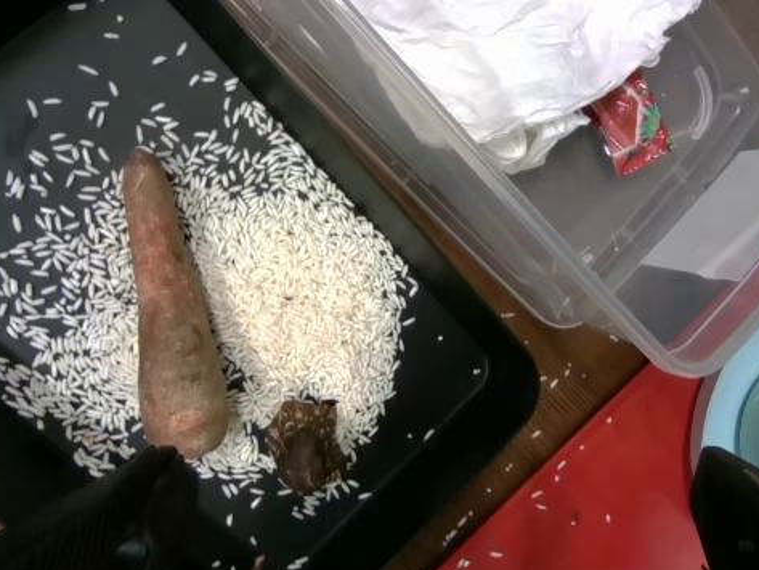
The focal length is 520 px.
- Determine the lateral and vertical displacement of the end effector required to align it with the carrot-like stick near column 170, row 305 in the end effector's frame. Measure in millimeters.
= 110 left, then 25 down
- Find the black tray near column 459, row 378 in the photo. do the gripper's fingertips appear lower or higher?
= lower
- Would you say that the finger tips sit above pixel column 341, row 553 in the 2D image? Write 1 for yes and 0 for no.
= 1
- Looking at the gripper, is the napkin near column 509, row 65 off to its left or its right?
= right
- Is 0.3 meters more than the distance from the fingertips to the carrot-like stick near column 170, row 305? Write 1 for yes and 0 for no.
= 1
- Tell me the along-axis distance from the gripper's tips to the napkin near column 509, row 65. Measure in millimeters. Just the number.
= 173
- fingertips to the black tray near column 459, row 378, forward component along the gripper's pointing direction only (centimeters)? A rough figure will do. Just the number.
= 15
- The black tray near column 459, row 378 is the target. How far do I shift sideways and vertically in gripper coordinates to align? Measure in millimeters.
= 8 right, then 86 down
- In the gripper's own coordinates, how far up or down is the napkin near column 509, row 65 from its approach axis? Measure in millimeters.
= 61 up
